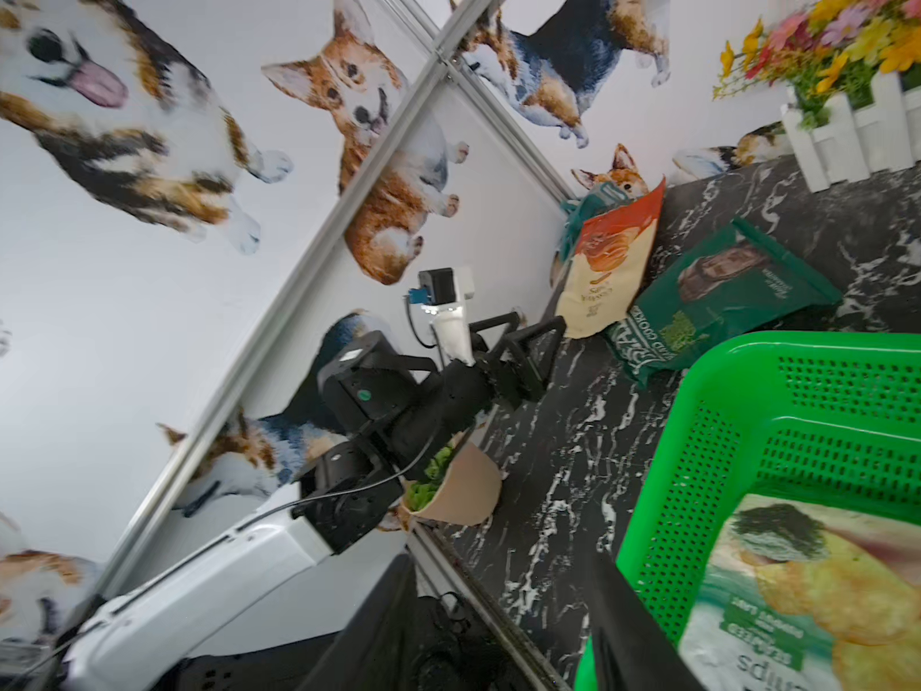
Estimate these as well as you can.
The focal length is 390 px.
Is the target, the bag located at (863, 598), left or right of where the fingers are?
right
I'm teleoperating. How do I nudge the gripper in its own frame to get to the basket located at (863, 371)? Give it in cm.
29.2 to the right, then 6.7 down, then 21.4 forward
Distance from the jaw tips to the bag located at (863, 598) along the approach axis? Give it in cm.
10.2
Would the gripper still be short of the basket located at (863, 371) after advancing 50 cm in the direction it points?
no
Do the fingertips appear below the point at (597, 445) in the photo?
yes
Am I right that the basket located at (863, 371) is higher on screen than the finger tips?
yes
